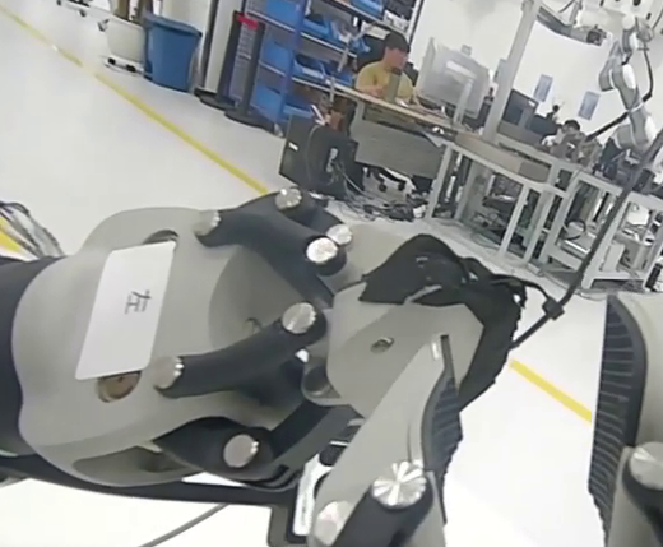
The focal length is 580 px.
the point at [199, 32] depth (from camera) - 550 cm.
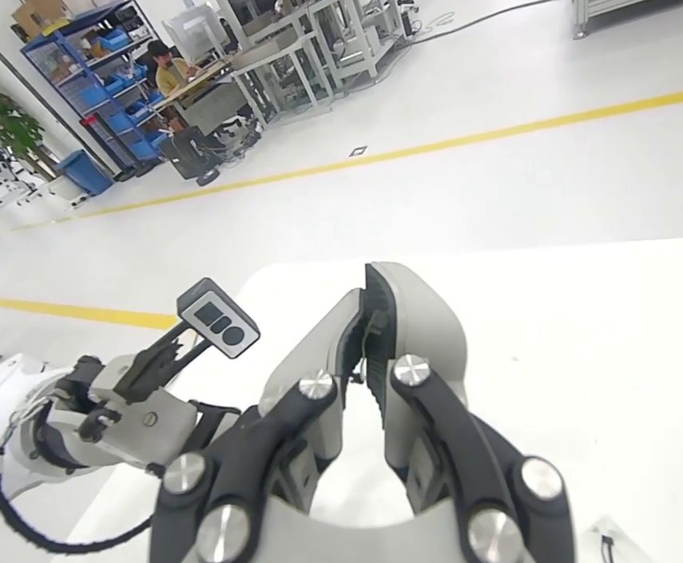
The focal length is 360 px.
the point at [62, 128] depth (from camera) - 459 cm.
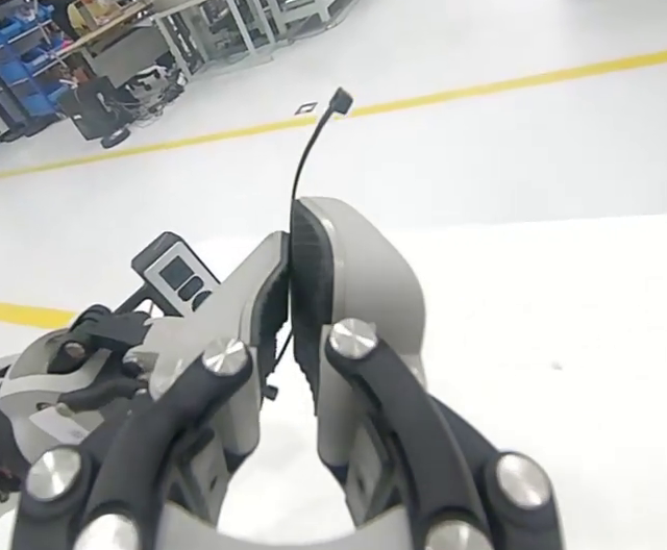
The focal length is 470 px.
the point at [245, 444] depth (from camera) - 9 cm.
